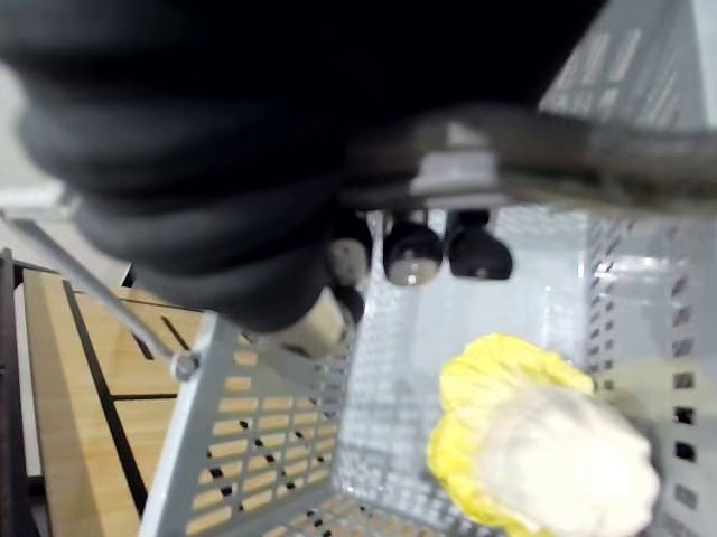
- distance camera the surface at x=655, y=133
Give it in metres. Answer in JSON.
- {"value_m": 0.06}
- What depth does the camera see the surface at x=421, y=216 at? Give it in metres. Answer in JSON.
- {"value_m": 0.11}
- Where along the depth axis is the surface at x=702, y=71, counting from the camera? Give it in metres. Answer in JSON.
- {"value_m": 0.11}
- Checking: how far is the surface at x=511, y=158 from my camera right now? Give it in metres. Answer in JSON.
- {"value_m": 0.07}
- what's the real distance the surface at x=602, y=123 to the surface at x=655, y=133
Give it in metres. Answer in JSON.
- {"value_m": 0.01}
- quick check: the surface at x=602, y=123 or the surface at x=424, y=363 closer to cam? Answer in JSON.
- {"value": "surface at x=602, y=123"}
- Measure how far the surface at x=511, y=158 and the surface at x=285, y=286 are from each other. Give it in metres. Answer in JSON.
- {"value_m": 0.05}
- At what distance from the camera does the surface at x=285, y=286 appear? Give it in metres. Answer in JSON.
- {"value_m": 0.07}
